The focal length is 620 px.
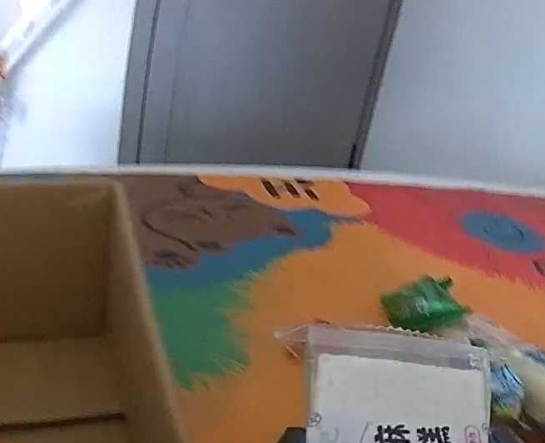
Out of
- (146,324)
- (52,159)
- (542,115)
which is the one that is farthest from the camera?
(52,159)

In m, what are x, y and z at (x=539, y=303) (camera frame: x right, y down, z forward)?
(0.220, 0.066, 0.476)

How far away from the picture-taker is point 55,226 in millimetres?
309

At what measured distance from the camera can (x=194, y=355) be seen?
0.36m

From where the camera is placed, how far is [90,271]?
1.064 ft

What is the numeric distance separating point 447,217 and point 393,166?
4.625ft

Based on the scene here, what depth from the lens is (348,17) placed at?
6.548 ft

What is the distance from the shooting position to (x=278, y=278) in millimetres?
452

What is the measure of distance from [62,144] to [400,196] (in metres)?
1.55

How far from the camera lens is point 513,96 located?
1418 millimetres

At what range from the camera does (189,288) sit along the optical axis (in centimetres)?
42.3

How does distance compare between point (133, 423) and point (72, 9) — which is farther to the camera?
point (72, 9)

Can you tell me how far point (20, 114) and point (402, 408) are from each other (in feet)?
6.34

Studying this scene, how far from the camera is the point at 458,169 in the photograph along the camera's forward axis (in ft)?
5.39

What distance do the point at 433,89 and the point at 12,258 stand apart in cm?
164.5

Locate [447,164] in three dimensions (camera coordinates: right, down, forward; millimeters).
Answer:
(486, -167, 1696)

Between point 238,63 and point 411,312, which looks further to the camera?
point 238,63

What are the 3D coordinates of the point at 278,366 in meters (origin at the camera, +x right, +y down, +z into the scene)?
(0.002, 0.085, 0.358)

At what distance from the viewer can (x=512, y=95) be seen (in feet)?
4.66

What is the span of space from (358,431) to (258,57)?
1.94m

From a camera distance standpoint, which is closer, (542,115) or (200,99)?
(542,115)

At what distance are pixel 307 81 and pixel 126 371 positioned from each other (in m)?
1.88

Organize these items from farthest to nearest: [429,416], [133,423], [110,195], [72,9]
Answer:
[72,9] > [110,195] > [133,423] > [429,416]
